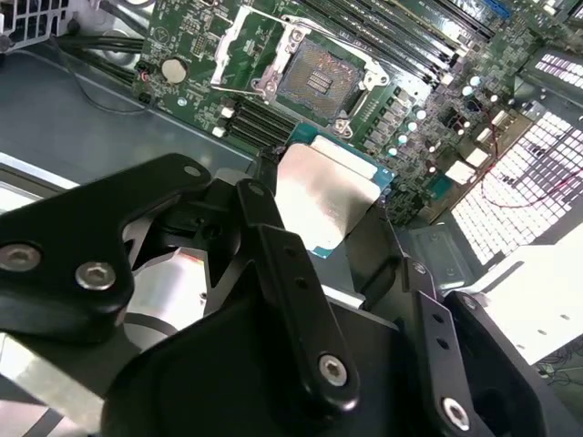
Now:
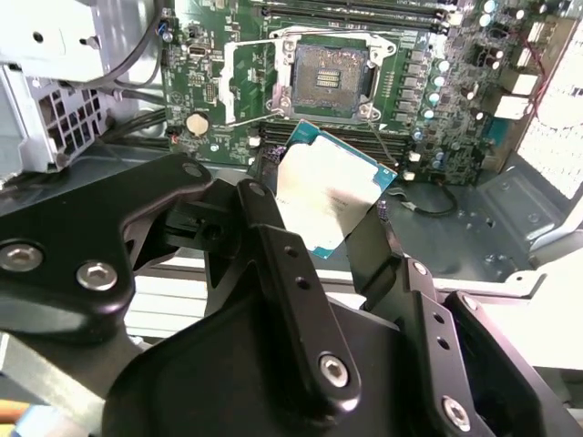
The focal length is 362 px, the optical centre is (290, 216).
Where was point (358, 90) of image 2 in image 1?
[341, 104]
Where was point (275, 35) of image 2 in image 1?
[287, 19]
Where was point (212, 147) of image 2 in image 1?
[180, 101]
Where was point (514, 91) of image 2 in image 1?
[467, 160]
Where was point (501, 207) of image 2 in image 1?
[425, 254]
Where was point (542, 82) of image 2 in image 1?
[492, 161]
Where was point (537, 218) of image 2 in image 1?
[453, 273]
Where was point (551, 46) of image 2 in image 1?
[506, 135]
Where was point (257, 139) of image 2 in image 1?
[230, 111]
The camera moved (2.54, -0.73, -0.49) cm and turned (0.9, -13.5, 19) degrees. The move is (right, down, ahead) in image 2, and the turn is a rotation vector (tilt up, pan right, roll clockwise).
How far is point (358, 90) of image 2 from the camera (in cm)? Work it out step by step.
Match in image 1: (341, 104)
Lens distortion: small
With the camera's turn undone = (341, 104) rotated by (-0.9, 13.5, -19) degrees = (389, 79)
Disparity in x = 389 - 358 = 31 px
Pixels from centre = 389 - 290 = 99 px
Depth = (focal length * move right - pixels from centre * move ahead) / disparity = (362 * 2.54 - 99 * (-0.49)) / 31 = (919.48 - (-48.51)) / 31 = 967.99 / 31 = 31.2 cm
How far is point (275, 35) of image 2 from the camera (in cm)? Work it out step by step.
Match in image 1: (287, 19)
Lens distortion: small
With the camera's turn undone = (287, 19) rotated by (-0.9, 13.5, -19) degrees = (308, 23)
Disparity in x = 308 - 275 = 33 px
Pixels from centre = 308 - 290 = 18 px
Depth = (focal length * move right - pixels from centre * move ahead) / disparity = (362 * 2.54 - 18 * (-0.49)) / 33 = (919.48 - (-8.82)) / 33 = 928.3 / 33 = 28.1 cm
